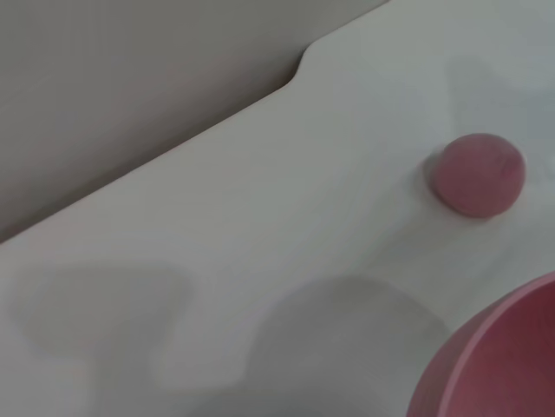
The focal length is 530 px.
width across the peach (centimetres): 6.6
